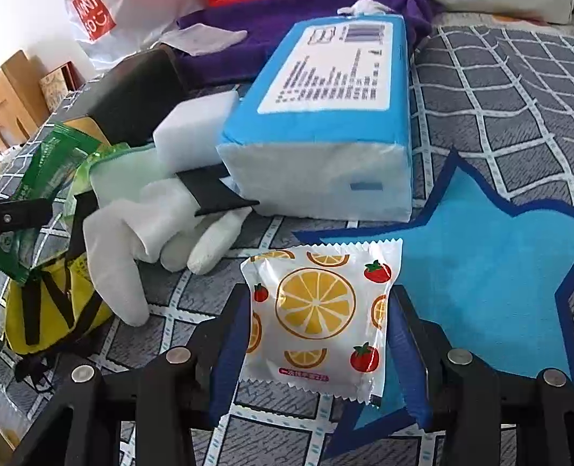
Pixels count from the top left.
The image puts the fruit-print sachet at (321, 316) at a depth of 11.5 centimeters.
The surface at (344, 105) appears at a camera distance of 14.1 centimeters.
The distance between the lens and the surface at (81, 2) is 36.1 centimeters.
